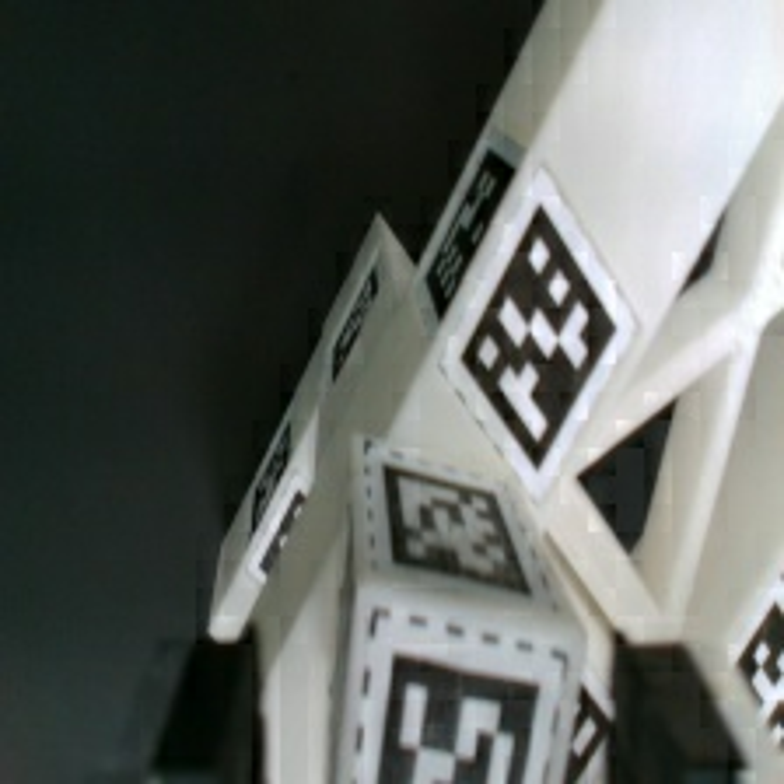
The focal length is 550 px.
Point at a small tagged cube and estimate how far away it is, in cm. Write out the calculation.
Pixel: (463, 659)
Edge pixels: (346, 611), (580, 629)
Size in pixels = √((580 − 346)² + (629 − 611)²) = 235 px
Physical size ≈ 3.0 cm
Depth = focal length × physical size / size in pixels = 550 × 3.0 / 235 = 7.0 cm
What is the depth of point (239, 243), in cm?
18.7
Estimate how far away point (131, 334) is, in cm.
18.9
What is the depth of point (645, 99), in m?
0.090
